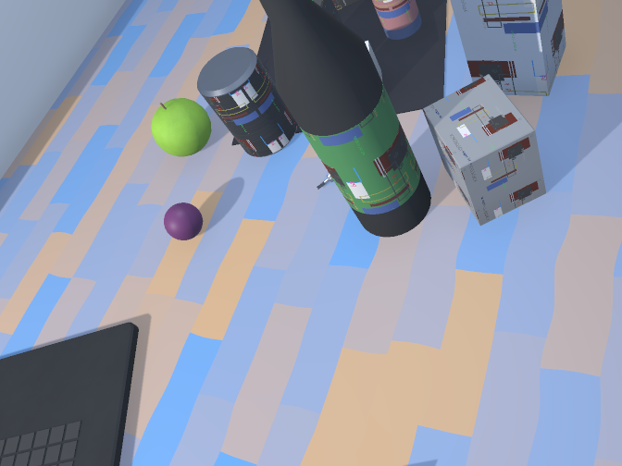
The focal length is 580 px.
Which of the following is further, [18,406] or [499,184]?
[18,406]

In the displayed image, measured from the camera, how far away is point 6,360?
680 millimetres

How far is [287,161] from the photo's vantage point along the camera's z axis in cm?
68.4

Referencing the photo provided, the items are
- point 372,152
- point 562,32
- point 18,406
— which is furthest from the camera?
point 18,406

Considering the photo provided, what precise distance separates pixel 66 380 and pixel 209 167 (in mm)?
291

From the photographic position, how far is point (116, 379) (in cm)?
59.5

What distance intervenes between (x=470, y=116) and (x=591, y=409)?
9.71 inches

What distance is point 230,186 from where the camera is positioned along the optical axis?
70.2cm

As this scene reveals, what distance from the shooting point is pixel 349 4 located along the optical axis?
0.799 meters

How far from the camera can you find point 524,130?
1.498 feet

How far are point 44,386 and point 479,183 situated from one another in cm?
49.1

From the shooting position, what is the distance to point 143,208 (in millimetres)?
747

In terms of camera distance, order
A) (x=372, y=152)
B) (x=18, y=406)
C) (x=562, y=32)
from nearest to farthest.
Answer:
(x=372, y=152)
(x=562, y=32)
(x=18, y=406)

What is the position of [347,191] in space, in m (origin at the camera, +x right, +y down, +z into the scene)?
(0.033, -0.037, 0.519)

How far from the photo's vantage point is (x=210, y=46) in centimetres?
89.5

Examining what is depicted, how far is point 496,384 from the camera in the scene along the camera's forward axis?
0.446 meters

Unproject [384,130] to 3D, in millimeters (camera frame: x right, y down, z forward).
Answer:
(59, -82, 467)

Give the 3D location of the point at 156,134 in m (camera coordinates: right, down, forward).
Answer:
(-0.188, -0.121, 0.726)

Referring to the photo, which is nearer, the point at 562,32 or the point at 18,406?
the point at 562,32

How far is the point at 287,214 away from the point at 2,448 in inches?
14.70

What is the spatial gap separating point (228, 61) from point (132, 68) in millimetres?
378

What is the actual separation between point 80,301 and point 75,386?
120mm
